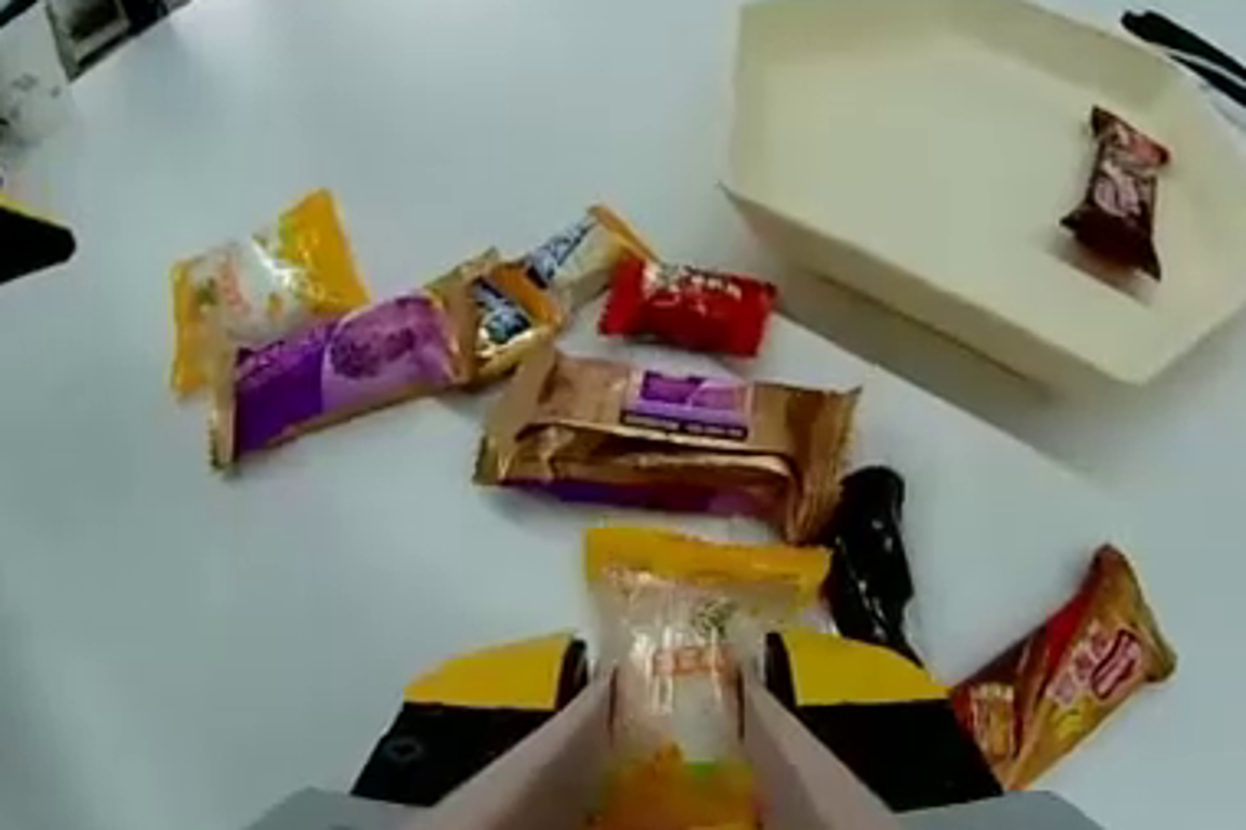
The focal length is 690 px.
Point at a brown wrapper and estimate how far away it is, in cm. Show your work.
Position in the image: (667, 437)
Edges: (486, 414), (843, 469)
Size in the image = √((843 − 486)² + (469 − 414)²) = 361 px
Real size ≈ 8.2 cm
Distance from the camera = focal length × real size ÷ size in the image = 690 × 8.2 ÷ 361 = 15.7 cm
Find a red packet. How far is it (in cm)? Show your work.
Position in the image: (690, 303)
Edges: (609, 293), (767, 323)
Size in the image = √((767 − 609)² + (323 − 293)²) = 161 px
Real size ≈ 4.2 cm
Distance from the camera = focal length × real size ÷ size in the image = 690 × 4.2 ÷ 161 = 18.0 cm
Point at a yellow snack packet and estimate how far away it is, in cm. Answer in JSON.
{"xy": [677, 726], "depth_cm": 10.3}
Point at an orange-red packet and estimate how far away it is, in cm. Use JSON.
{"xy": [1064, 670], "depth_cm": 11.3}
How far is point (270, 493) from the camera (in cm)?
15.8
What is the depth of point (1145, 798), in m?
0.098
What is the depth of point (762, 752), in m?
0.078
